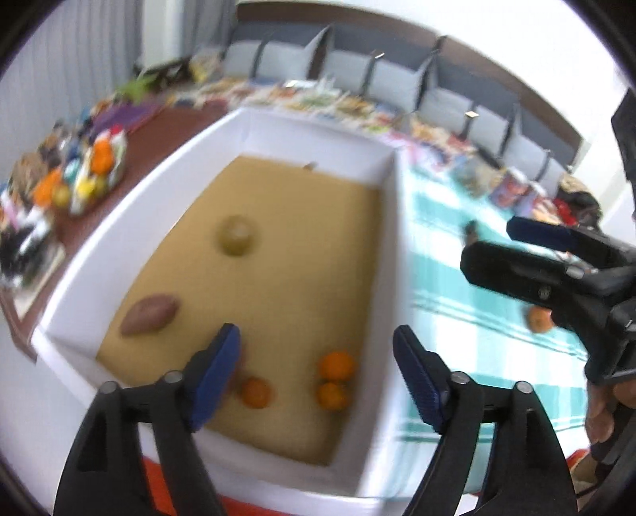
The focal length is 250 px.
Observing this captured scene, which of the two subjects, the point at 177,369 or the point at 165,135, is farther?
the point at 165,135

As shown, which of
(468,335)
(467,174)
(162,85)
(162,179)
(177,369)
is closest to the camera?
(177,369)

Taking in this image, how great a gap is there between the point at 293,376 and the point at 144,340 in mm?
172

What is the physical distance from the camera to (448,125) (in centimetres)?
104.4

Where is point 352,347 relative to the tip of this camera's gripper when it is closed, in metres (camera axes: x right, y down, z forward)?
(0.042, 0.060, 0.130)

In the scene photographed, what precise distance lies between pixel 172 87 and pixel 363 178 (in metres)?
1.392

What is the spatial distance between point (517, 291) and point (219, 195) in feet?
1.290

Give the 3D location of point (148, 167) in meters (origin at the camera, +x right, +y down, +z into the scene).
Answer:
(-0.449, -0.257, 0.516)

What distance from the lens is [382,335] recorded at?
211 millimetres

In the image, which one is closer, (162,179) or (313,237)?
(162,179)

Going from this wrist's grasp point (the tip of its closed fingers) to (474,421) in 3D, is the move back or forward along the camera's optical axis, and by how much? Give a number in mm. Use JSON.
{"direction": "back", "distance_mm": 80}

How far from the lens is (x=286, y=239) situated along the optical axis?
13.17 inches

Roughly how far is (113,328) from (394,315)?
31.0cm

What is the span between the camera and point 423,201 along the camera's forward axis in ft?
1.506

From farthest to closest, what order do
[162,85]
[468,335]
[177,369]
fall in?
[162,85] > [468,335] > [177,369]

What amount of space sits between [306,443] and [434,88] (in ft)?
4.926

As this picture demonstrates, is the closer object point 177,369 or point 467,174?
point 177,369

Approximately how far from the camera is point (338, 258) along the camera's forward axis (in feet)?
1.083

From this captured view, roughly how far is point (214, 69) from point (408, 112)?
112.5 cm

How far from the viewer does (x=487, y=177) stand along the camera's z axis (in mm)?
487

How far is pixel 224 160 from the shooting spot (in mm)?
395

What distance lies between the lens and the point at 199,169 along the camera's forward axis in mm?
326

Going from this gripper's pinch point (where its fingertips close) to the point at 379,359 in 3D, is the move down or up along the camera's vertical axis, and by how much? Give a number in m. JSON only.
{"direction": "down", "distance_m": 0.048}

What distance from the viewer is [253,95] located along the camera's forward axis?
0.917m

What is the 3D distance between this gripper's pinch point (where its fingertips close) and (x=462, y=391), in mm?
84

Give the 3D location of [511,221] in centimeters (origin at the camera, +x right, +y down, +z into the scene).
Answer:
(15.2, -3.2, 14.3)

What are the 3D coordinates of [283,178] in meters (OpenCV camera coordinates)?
(-0.056, -0.149, 0.413)
